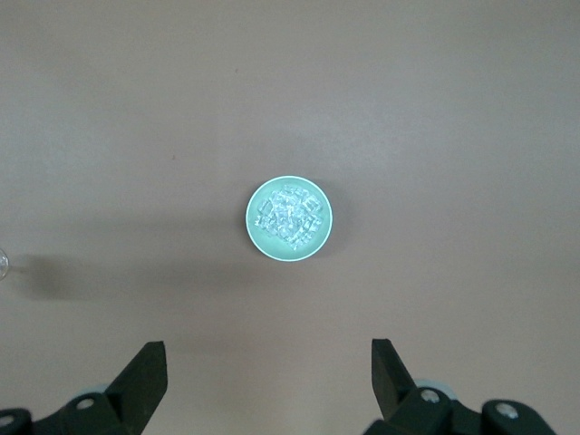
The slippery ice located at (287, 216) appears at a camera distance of 57.4 centimeters.
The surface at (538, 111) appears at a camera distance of 57.8 centimeters.
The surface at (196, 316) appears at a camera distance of 62.1 centimeters.
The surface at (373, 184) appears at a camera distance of 59.3 centimeters.
